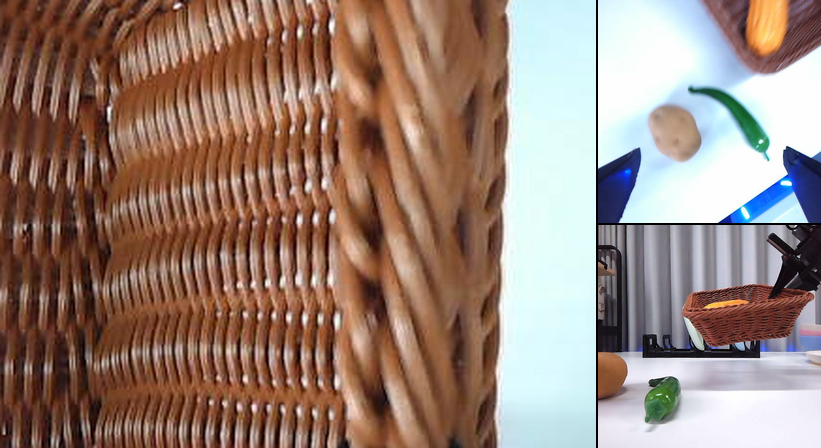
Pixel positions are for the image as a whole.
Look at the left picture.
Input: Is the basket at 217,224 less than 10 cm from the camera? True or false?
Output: false
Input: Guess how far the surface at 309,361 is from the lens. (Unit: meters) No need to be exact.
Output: about 0.19 m
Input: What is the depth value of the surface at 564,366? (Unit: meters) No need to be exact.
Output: about 0.28 m
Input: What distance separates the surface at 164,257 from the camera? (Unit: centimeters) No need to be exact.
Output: about 24 cm
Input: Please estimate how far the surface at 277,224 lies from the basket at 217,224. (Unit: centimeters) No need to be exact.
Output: about 2 cm
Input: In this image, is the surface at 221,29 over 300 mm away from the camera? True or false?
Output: false
